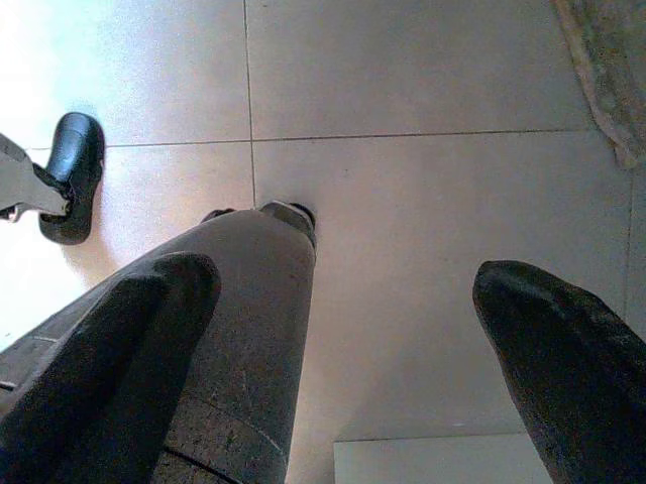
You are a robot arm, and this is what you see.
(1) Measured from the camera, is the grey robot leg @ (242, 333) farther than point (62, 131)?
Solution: no
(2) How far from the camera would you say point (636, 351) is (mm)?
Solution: about 62 millimetres
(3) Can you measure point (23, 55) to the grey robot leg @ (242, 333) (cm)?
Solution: about 66.1 centimetres
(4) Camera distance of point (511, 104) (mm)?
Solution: about 589 millimetres
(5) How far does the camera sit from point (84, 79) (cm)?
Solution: about 57.2 centimetres
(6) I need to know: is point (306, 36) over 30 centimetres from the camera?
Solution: yes
